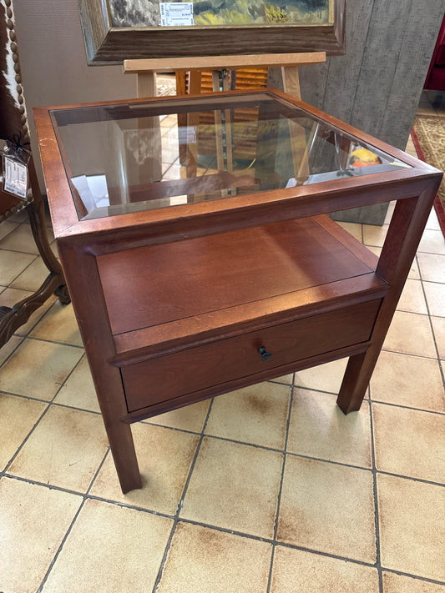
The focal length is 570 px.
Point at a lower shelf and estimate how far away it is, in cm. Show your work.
Location: (232, 282)
Edges: (107, 304), (372, 257)
Span in pixels = √((372 − 107)² + (304 − 257)²) = 269 px
Physical span ≈ 48.1 cm
Distance = focal length × physical span / span in pixels = 570 × 48.1 / 269 = 101.9 cm
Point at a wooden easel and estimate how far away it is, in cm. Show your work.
Location: (224, 85)
Edges: (123, 72), (299, 98)
Span in pixels = √((299 − 123)² + (98 − 72)²) = 178 px
Physical span ≈ 41.1 cm
Distance = focal length × physical span / span in pixels = 570 × 41.1 / 178 = 131.6 cm
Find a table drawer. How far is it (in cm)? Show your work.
Location: (246, 354)
Edges: (126, 389), (374, 317)
Span in pixels = √((374 − 126)² + (389 − 317)²) = 258 px
Physical span ≈ 44.5 cm
Distance = focal length × physical span / span in pixels = 570 × 44.5 / 258 = 98.3 cm
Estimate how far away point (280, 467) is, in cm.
112.6
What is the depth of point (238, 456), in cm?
114.5
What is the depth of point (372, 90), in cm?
164.5
